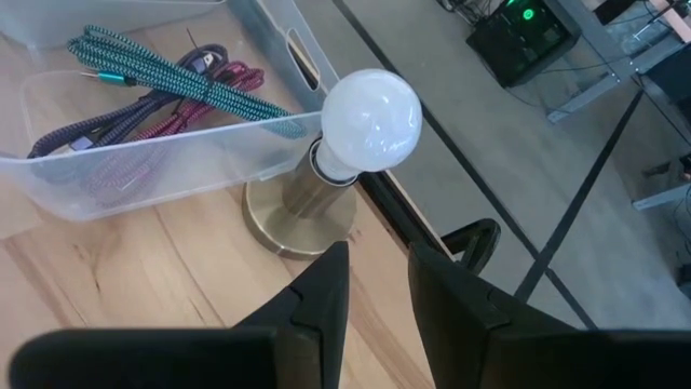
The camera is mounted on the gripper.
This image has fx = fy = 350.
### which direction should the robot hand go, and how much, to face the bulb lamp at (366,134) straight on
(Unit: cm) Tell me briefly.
Move the gripper 0.1 centimeters left and 2.0 centimeters up.

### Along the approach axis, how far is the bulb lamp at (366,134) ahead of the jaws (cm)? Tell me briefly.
Approx. 9.5 centimeters.

